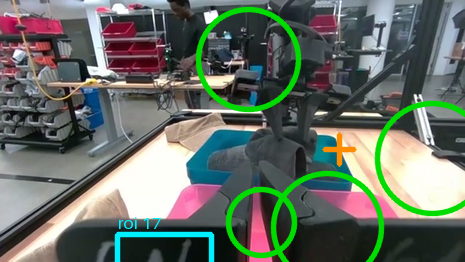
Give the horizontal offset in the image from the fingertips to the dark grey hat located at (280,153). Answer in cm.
right by 5.6
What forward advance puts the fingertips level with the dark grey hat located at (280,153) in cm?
22.1
